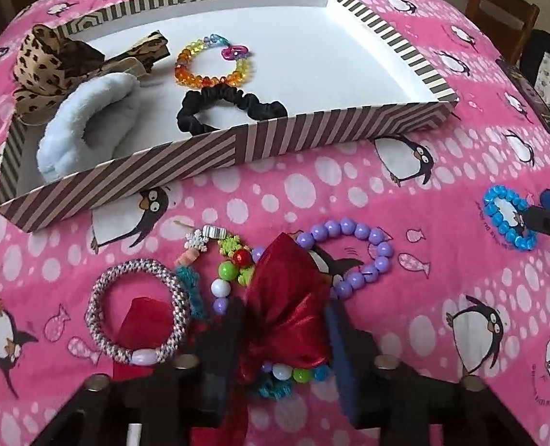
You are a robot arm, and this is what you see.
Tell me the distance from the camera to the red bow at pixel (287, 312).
0.113 m
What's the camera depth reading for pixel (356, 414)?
0.062 m
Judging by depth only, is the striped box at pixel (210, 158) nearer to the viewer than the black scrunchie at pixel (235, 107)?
Yep
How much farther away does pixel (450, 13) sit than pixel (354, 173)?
0.169 m
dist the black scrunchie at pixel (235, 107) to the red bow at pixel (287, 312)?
0.147 m
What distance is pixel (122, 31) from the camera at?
0.236 m
